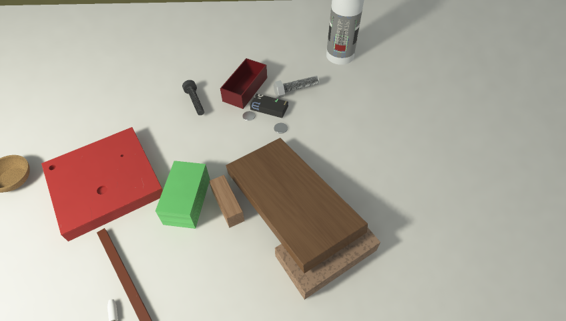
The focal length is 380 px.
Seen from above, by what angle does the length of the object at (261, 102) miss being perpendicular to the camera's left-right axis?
70°
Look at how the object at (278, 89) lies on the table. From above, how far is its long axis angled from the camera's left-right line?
19°
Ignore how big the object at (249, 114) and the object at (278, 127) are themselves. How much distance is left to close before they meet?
3.8 cm
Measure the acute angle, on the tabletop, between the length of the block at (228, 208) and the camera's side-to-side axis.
63°
